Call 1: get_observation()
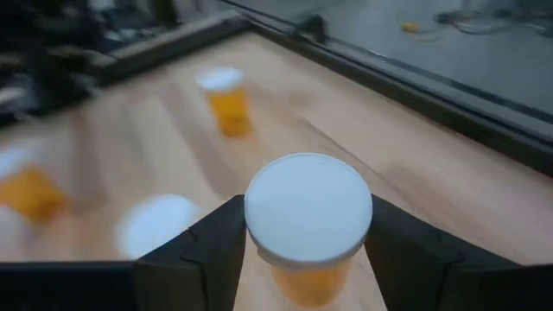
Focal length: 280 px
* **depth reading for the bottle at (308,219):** 9.0 cm
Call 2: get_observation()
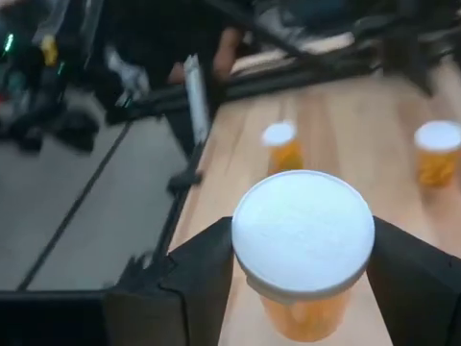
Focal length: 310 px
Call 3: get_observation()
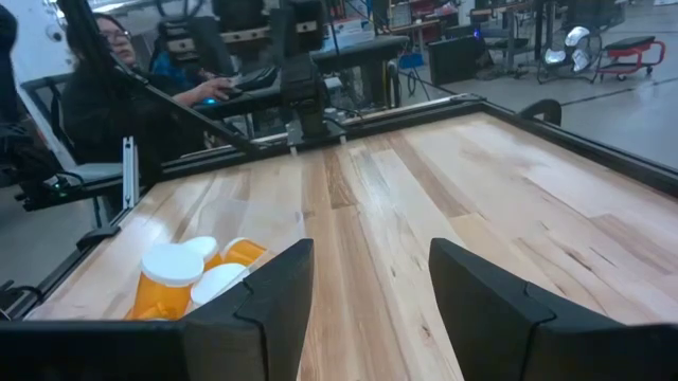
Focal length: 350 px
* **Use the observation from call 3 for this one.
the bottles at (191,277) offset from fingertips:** 12.6 cm left, then 9.7 cm down, then 12.8 cm forward
